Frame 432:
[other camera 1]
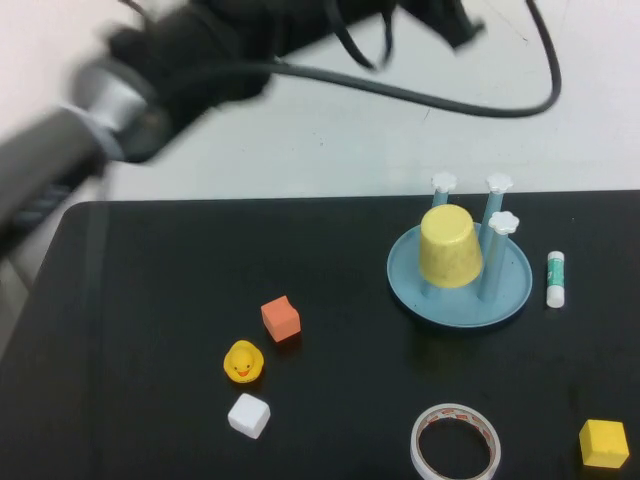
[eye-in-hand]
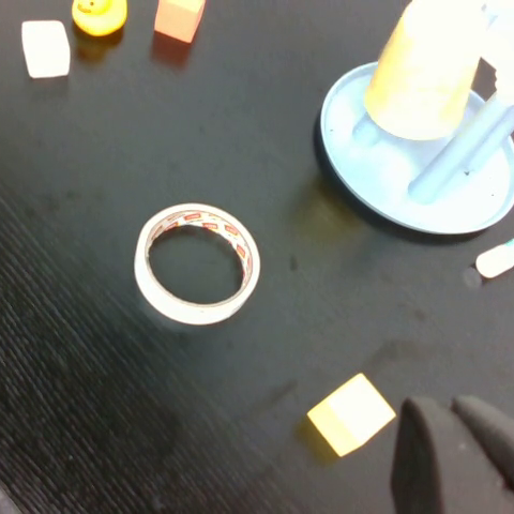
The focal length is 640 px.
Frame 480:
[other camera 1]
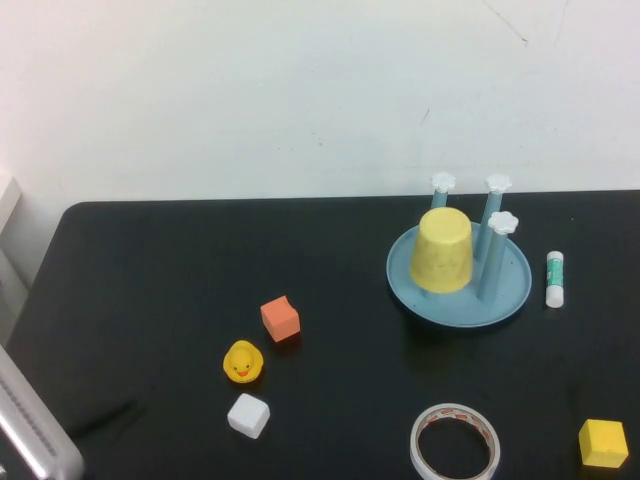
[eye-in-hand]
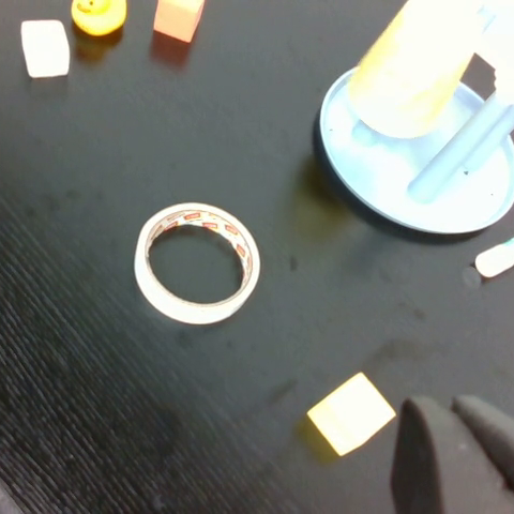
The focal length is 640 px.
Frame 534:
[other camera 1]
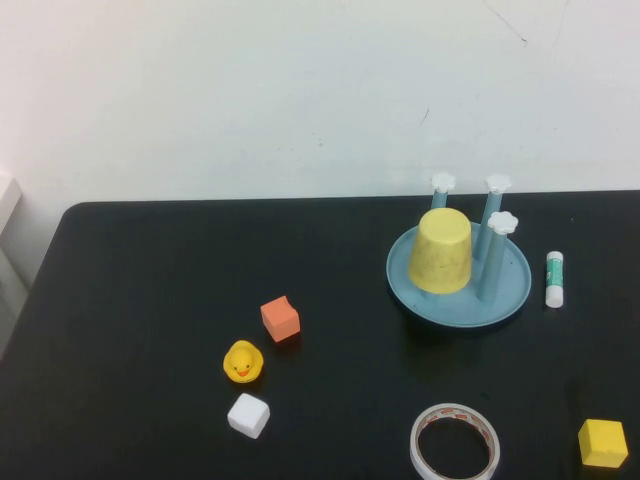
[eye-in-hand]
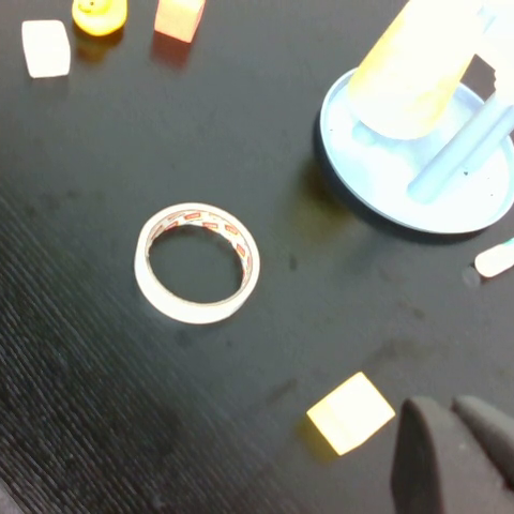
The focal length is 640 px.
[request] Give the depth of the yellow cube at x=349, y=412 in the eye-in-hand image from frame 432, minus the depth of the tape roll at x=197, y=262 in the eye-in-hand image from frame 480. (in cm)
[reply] -7.2 centimetres
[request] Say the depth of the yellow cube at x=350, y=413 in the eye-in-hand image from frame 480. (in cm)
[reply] 42.3 centimetres
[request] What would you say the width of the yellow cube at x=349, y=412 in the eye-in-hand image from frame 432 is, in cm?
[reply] 4.7 centimetres
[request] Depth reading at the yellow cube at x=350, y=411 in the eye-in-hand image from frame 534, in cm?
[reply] 42.5 centimetres
